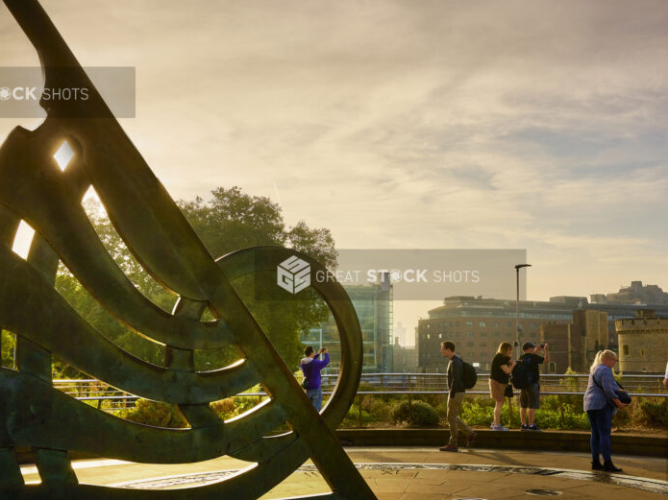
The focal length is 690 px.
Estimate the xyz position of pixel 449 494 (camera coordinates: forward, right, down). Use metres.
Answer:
(7.94, 1.36, 2.89)

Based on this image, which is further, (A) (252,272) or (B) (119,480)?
(B) (119,480)

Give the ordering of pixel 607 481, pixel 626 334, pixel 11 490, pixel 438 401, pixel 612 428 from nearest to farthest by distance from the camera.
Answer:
pixel 11 490 → pixel 607 481 → pixel 612 428 → pixel 438 401 → pixel 626 334

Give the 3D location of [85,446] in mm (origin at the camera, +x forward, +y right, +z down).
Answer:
(5544, -1928, 1542)

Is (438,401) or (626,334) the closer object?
(438,401)

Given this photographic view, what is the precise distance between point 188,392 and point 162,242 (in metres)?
1.33

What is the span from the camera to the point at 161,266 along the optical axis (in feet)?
20.2

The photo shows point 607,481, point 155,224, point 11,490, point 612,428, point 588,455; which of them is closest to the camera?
point 11,490

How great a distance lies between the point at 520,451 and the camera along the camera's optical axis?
39.0 ft

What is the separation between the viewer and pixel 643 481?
8.54 meters

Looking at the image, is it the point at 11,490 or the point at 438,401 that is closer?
the point at 11,490

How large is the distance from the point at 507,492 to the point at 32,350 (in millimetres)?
5456

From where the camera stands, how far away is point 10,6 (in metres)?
5.96

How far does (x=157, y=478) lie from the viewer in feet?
30.6

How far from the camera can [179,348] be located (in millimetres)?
6096

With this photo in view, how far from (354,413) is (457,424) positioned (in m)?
3.81

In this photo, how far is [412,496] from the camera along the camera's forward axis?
7872mm

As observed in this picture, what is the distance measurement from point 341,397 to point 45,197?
3.56 m

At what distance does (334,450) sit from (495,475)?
366 cm

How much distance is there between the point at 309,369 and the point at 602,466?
5246 mm

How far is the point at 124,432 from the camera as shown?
227 inches

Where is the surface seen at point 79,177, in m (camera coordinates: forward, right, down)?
(6.05, -2.12, -0.60)

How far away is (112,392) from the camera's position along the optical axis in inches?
799
